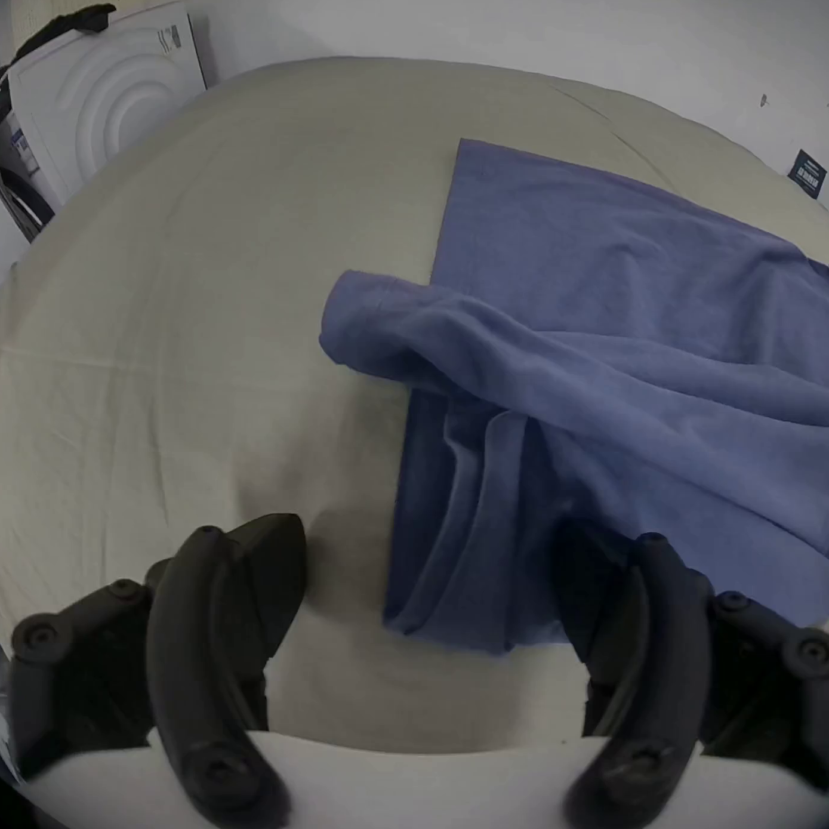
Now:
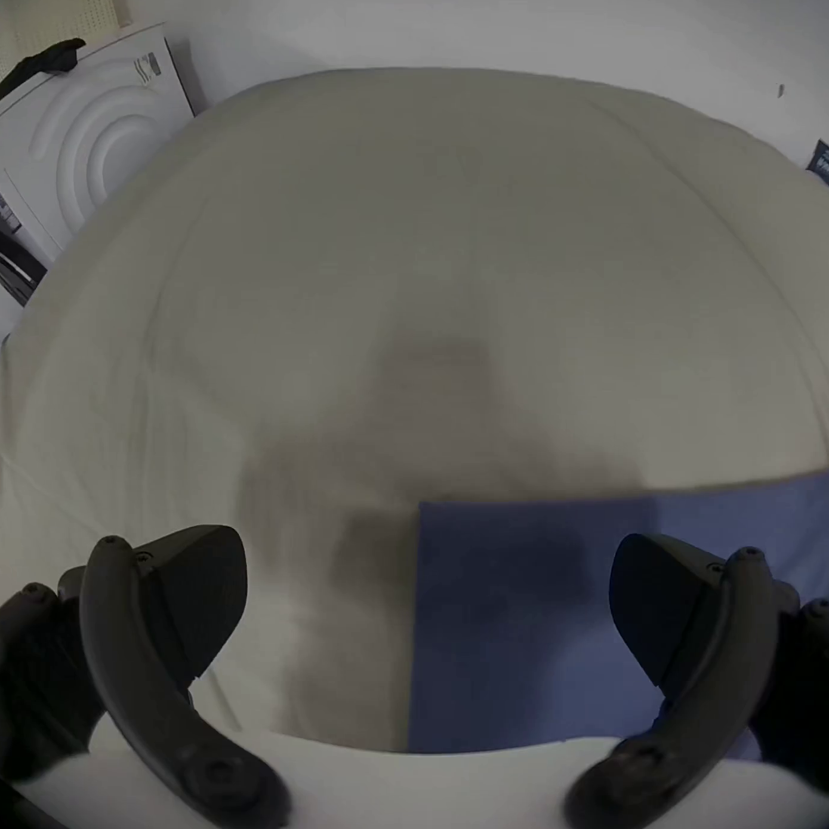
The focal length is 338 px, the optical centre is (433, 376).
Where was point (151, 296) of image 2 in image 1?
[170, 203]
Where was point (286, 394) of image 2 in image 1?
[277, 244]
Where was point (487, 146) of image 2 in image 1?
[462, 114]
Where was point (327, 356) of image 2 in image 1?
[313, 222]
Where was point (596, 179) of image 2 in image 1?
[549, 139]
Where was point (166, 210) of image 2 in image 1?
[184, 153]
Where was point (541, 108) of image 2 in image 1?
[518, 95]
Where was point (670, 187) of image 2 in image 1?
[618, 151]
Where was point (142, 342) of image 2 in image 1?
[159, 231]
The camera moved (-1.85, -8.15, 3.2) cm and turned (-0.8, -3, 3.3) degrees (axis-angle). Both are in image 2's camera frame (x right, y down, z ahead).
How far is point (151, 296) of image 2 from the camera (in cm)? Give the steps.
In image 1: (170, 203)
Lens distortion: too large to triangulate
Depth by eye ~ 18.9 cm
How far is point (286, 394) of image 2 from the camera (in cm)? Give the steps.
In image 1: (277, 244)
Lens distortion: too large to triangulate
Depth by eye ~ 14.3 cm
